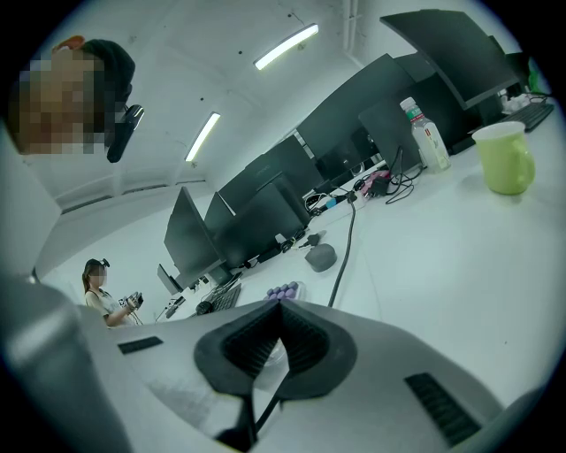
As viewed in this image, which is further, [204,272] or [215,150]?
[215,150]

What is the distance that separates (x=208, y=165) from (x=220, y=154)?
0.518 meters

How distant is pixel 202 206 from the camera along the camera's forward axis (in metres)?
3.366

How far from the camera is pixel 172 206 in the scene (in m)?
2.676

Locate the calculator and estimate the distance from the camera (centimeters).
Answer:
[285,291], 23.1 centimeters

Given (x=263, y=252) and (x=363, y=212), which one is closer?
(x=363, y=212)

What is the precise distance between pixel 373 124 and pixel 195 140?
2851mm

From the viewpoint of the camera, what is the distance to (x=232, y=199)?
730 mm

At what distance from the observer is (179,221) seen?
493mm

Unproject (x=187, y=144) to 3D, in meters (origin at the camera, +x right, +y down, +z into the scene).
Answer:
(-2.199, -1.960, 2.359)

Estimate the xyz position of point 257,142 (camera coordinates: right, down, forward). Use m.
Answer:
(-0.638, -2.218, 2.971)

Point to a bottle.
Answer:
(426,133)

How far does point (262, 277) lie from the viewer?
0.435 meters

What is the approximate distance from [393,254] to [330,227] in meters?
0.259

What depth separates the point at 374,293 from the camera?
0.143 meters

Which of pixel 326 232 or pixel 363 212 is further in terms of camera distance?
pixel 326 232

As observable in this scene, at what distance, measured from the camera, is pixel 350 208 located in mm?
407

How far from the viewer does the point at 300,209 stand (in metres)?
0.559

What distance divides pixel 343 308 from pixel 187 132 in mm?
3605
